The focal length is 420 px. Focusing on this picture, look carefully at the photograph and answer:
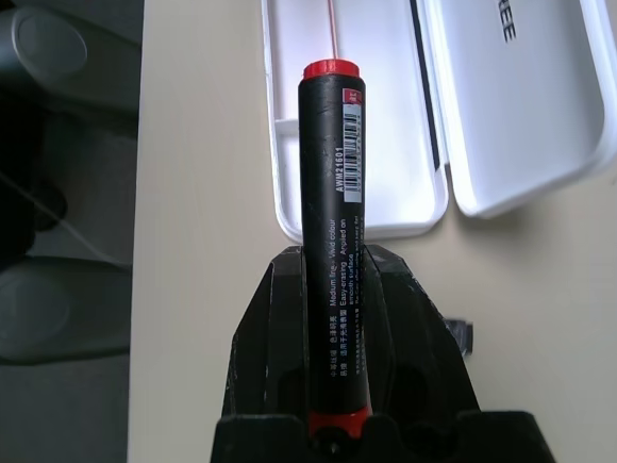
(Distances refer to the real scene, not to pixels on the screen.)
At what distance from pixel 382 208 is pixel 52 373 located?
0.977 m

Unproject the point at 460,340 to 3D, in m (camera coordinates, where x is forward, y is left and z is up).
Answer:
(0.203, -0.073, -0.053)

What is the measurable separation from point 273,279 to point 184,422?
0.451 feet

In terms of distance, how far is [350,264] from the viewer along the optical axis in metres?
0.113

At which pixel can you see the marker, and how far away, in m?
(335, 226), 0.111 m

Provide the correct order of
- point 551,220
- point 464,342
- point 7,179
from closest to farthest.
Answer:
point 464,342
point 551,220
point 7,179

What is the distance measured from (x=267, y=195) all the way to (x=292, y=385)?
157 mm

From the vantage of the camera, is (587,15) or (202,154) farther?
(202,154)

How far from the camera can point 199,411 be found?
0.201 m

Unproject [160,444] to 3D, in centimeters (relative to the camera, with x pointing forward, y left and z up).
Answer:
(19.7, 7.1, -10.2)

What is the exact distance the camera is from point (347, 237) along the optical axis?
0.112m

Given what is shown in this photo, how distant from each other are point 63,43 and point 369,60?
297 mm

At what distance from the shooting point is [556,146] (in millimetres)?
154

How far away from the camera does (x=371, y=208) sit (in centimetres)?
21.9

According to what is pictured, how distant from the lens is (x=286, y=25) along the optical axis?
238 millimetres

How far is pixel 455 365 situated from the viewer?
79mm

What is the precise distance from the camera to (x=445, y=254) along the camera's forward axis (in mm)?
222

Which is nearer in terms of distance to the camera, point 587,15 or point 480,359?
point 587,15
